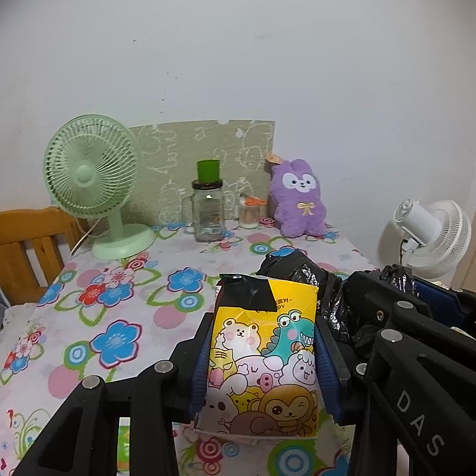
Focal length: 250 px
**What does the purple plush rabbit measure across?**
Approx. 12 cm

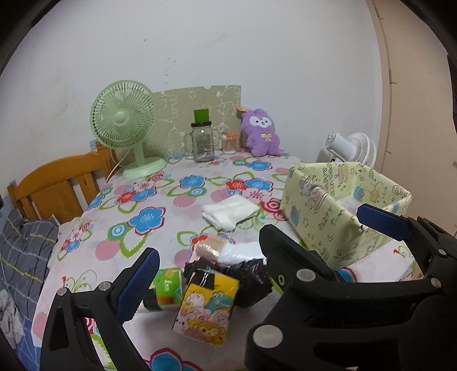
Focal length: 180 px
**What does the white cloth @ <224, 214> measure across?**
Approx. 9 cm

